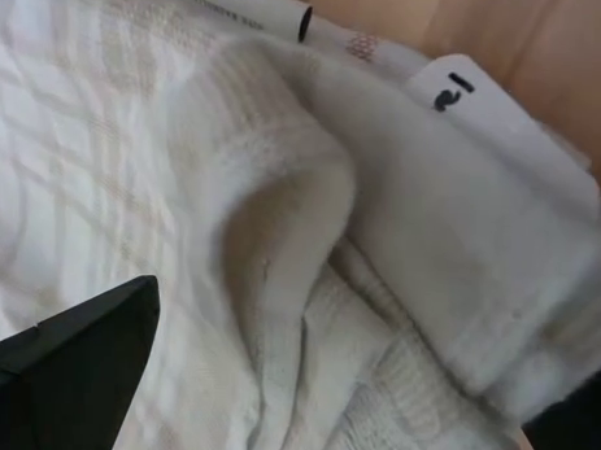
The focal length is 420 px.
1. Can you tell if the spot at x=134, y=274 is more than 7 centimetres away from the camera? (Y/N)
Y.
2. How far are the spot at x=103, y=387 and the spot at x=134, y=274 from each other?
6 centimetres.
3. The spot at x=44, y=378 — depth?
6 centimetres.
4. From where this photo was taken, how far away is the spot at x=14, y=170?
15 centimetres.
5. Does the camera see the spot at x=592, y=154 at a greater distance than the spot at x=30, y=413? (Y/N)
Y.
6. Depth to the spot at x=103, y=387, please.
8 centimetres.
